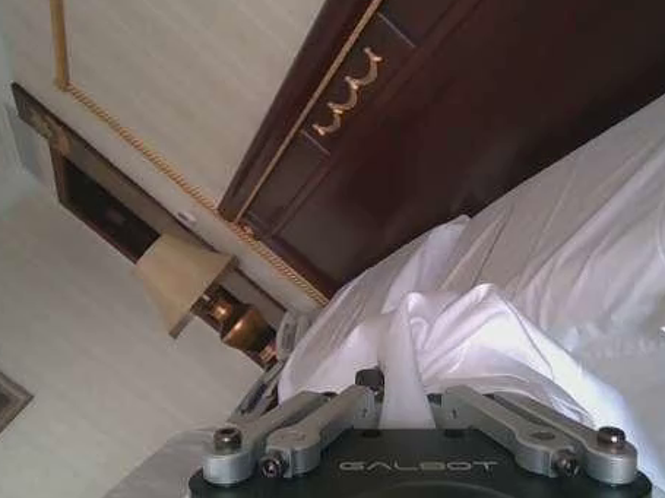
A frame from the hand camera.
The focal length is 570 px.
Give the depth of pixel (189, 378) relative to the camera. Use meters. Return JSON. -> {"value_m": 3.64}
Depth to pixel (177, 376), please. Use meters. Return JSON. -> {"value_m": 3.63}
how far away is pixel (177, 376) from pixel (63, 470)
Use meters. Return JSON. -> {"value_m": 0.78}
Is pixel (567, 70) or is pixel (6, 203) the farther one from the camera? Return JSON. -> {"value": "pixel (6, 203)"}
